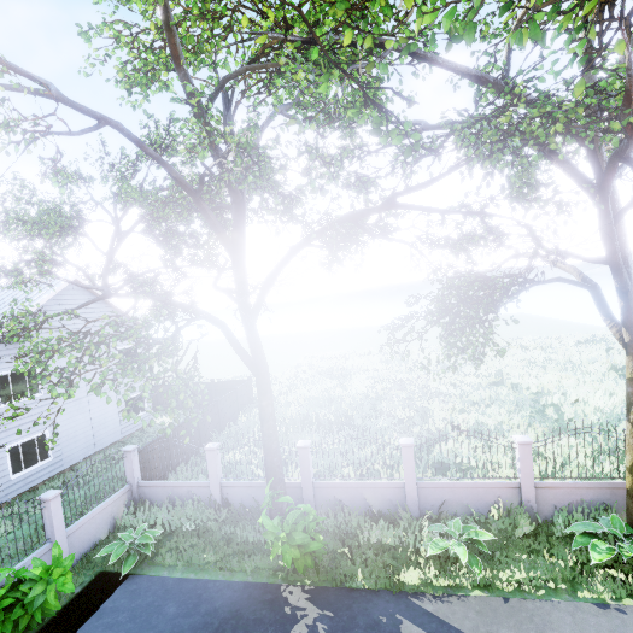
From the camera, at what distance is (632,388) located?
31.7 ft

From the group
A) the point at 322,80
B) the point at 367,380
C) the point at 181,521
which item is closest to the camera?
the point at 322,80

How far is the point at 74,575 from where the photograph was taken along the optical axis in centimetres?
1055

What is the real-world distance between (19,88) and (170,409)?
7.09 metres

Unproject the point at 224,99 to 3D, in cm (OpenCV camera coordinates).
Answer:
(-261, -613, 1096)

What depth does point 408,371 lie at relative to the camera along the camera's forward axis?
32.7 metres

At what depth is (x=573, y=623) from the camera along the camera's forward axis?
7995mm

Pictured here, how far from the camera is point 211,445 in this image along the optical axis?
13170 mm

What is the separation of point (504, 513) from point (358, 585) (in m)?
4.94

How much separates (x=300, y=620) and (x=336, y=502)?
3993 mm

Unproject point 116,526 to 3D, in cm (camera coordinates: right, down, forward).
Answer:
(-681, 714, 1285)

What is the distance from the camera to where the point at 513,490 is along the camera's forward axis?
11.5 m

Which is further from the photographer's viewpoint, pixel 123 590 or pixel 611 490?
pixel 611 490

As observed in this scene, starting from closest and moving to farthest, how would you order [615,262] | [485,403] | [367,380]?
1. [615,262]
2. [485,403]
3. [367,380]

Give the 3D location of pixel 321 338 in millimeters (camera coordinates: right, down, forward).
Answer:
(791, 4029, 69854)

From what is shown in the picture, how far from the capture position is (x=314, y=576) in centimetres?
984

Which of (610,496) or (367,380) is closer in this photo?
(610,496)

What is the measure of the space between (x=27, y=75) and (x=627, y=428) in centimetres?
1602

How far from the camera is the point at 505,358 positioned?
106 ft

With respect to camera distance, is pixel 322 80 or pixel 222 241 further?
pixel 222 241

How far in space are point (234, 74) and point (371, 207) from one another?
14.3 feet

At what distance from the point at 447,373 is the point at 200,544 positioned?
76.1 ft

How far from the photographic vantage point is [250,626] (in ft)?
28.3
